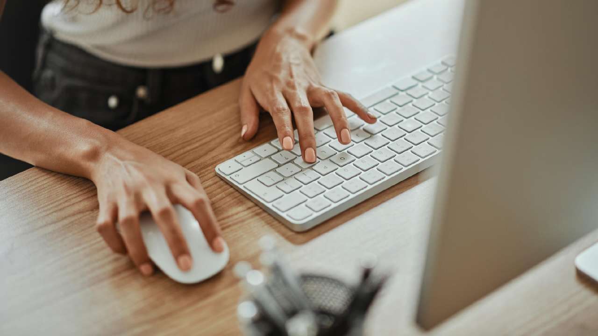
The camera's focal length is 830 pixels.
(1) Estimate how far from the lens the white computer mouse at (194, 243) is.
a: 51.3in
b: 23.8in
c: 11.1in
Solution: b: 23.8in
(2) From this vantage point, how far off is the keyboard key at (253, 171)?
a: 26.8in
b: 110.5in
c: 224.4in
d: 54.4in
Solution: a: 26.8in
